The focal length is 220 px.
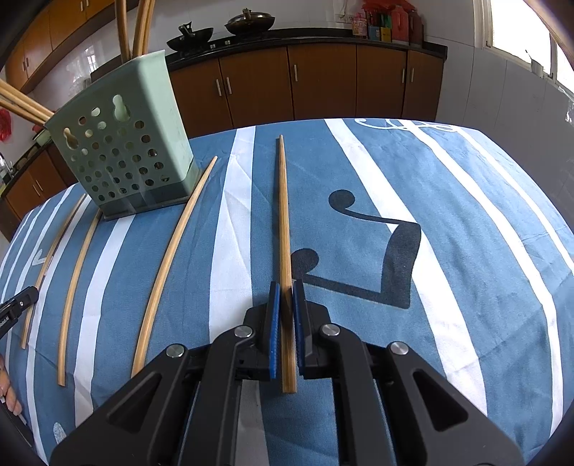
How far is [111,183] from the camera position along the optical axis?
163 mm

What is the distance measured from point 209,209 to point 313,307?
0.130m

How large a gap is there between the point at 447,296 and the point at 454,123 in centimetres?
169.1

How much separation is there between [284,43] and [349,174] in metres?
1.156

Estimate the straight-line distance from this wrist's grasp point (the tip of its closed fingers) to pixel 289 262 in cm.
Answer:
2.1

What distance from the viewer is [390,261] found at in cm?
13.5

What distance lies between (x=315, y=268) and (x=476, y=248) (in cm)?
13.7

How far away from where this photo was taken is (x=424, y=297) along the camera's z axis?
0.377 ft

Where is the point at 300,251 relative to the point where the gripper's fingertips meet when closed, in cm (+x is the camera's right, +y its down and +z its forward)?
(0.8, -2.4, 1.8)

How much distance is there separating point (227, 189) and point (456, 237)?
207 mm

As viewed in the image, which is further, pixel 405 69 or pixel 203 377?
pixel 405 69

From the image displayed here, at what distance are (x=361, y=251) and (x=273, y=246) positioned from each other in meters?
0.060

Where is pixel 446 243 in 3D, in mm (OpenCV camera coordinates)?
(123, 8, 139)

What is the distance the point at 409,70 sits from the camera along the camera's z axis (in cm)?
98.6

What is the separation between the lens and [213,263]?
0.146 m

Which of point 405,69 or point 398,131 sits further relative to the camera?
point 405,69

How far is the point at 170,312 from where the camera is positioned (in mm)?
123

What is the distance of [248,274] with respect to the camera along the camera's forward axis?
0.139 meters

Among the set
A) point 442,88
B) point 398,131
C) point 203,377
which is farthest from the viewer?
point 442,88

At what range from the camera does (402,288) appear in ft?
0.399

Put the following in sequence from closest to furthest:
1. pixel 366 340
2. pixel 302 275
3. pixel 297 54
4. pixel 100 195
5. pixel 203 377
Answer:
1. pixel 203 377
2. pixel 366 340
3. pixel 302 275
4. pixel 100 195
5. pixel 297 54

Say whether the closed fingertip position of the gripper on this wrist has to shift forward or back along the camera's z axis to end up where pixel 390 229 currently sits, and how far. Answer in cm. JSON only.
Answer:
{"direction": "forward", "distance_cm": 2.4}

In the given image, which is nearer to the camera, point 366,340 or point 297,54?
point 366,340

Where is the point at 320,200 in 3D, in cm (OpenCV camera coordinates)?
(2.7, -2.6, 17.9)

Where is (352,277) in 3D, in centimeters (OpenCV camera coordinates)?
(4.0, 2.8, 13.1)

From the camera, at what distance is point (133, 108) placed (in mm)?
115

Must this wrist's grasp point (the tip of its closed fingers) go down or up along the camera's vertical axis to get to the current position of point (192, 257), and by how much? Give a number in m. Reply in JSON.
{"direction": "up", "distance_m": 0.019}
